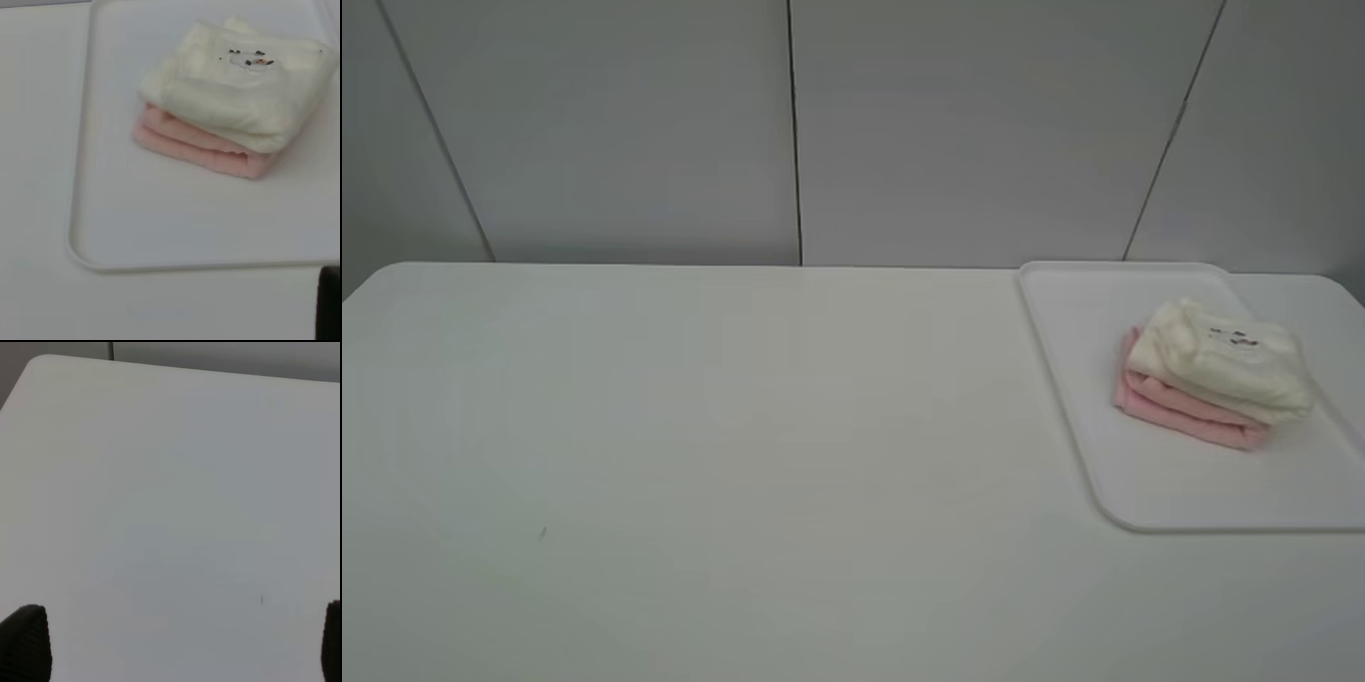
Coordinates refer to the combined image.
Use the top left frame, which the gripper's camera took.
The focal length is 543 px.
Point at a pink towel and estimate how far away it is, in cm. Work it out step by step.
Position in the image: (191, 143)
Edges: (136, 122), (263, 173)
Span in the image = √((263 − 136)² + (173 − 122)²) = 137 px
Physical span ≈ 12.0 cm
Distance = focal length × physical span ÷ span in the image = 543 × 12.0 ÷ 137 = 47.6 cm
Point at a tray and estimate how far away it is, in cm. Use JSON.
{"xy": [107, 236], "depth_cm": 43.6}
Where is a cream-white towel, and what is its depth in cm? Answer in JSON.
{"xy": [241, 79], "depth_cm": 44.5}
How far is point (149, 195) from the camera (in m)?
0.458
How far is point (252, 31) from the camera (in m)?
0.516
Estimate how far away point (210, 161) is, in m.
0.463
